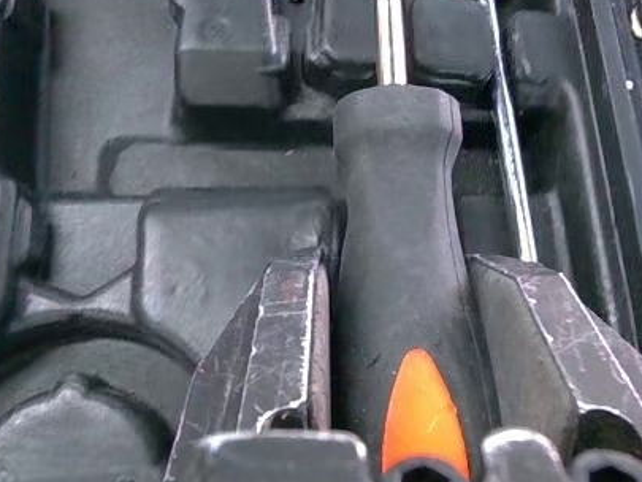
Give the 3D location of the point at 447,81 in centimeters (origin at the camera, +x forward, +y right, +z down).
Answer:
(13.5, 2.7, -3.4)

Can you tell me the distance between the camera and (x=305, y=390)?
63 millimetres

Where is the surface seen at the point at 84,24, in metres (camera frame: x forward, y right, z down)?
(0.150, -0.055, -0.051)

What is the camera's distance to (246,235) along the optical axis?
118mm

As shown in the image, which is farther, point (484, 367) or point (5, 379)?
point (5, 379)

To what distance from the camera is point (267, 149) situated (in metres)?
0.141

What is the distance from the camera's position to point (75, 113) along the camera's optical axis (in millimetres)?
141

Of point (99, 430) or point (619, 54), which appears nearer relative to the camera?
point (99, 430)

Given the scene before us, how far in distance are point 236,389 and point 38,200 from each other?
81 millimetres

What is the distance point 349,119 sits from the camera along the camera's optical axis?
10.6cm

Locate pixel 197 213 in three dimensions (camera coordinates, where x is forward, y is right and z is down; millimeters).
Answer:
(119, -23, -5)

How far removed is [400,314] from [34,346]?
68 mm

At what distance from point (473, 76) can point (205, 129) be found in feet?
0.194

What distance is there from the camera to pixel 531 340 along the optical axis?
0.238ft

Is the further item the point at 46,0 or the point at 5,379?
the point at 46,0

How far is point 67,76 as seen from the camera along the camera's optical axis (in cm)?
14.4

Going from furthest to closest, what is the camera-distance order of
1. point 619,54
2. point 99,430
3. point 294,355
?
1. point 619,54
2. point 99,430
3. point 294,355

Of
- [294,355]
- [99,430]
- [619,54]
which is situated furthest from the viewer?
[619,54]

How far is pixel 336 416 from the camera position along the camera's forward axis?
0.083m

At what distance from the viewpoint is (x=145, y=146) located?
140mm

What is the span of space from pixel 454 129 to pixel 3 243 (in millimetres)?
81

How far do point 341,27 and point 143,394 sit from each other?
0.084 metres

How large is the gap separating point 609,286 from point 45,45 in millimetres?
133
